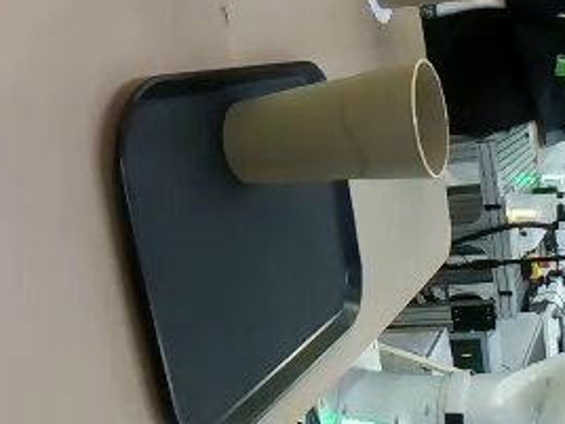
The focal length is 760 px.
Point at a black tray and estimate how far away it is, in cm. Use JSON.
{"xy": [245, 266], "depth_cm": 59.4}
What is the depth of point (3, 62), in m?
0.377
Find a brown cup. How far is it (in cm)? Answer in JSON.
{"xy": [376, 125], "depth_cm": 51.8}
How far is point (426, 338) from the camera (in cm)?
252.5
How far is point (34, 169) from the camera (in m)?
0.395
